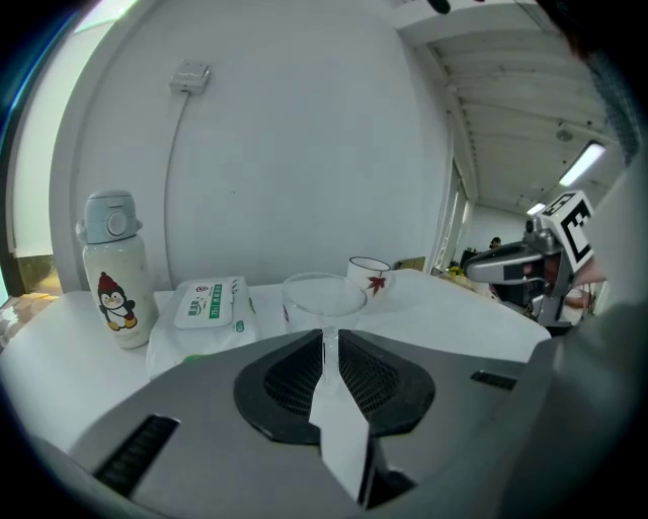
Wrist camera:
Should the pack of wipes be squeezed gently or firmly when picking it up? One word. Gently
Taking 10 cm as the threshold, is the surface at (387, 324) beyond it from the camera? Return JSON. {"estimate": true}
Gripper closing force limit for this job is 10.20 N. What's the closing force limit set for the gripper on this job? The gripper closing force limit is 10.20 N.
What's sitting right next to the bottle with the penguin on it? A white pack of wipes is right next to the penguin bottle.
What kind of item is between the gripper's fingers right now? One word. Cup
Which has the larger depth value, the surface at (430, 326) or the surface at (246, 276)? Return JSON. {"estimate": "surface at (246, 276)"}
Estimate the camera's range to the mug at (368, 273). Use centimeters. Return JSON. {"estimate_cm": 24.1}
